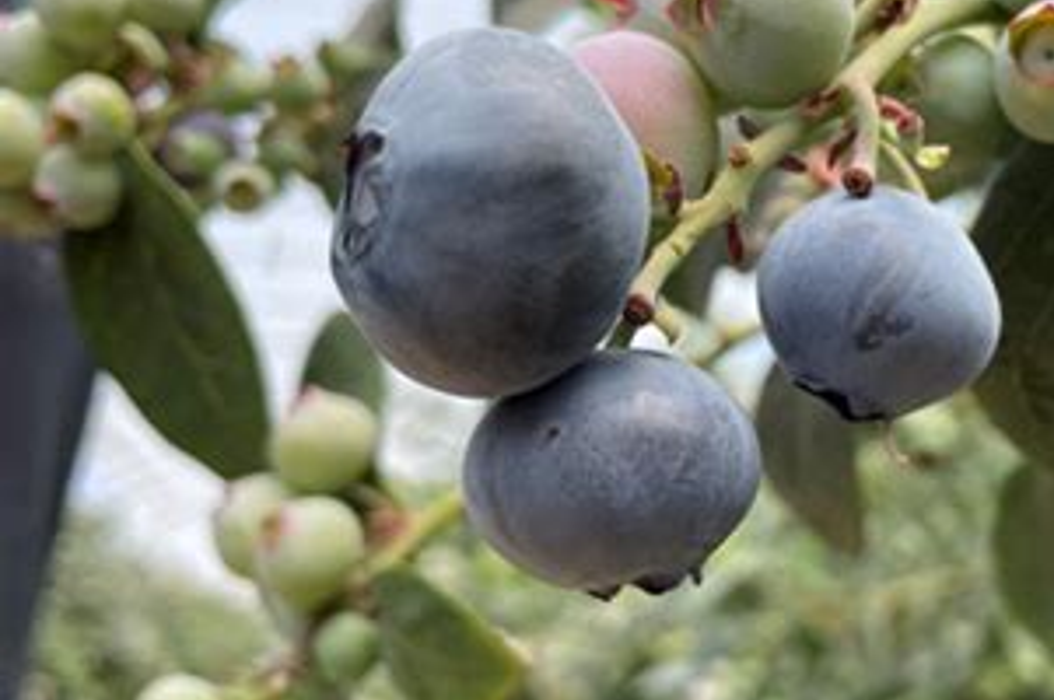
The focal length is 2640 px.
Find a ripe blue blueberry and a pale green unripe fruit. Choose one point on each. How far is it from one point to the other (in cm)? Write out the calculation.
Ripe blue blueberry: pixel (488, 215), depth: about 14.0 cm
Pale green unripe fruit: pixel (765, 12), depth: about 15.8 cm
Offset across the image: about 2.0 cm
Depth offset = 15.8 - 14.0 = 1.8 cm
Total distance = sqrt(offset across the image^2 + depth offset^2) = sqrt(2.0^2 + 1.8^2) = 2.7 cm
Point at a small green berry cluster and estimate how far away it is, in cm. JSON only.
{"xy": [313, 617], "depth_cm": 20.6}
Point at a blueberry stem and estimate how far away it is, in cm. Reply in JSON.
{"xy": [803, 127], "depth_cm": 16.4}
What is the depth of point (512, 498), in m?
0.147
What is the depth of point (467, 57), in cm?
14.1
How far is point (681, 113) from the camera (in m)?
0.158
